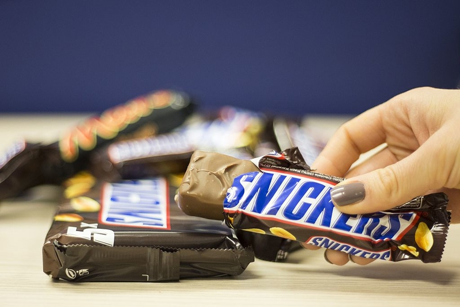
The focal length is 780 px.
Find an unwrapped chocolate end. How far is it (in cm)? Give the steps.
Location: (209, 183)
Edge pixels: (183, 211), (233, 157)
Size in pixels = √((233 − 183)² + (211 − 157)²) = 74 px
Actual size ≈ 3.1 cm
Distance = focal length × actual size / size in pixels = 780 × 3.1 / 74 = 32.7 cm
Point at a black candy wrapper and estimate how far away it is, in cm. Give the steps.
Location: (135, 235)
Edge pixels: (53, 225), (253, 252)
Size in pixels = √((253 − 53)² + (252 − 225)²) = 202 px
Actual size ≈ 8.6 cm
Distance = focal length × actual size / size in pixels = 780 × 8.6 / 202 = 33.2 cm
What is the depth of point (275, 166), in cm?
34.0
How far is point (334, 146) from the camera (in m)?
0.41
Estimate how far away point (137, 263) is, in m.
0.32
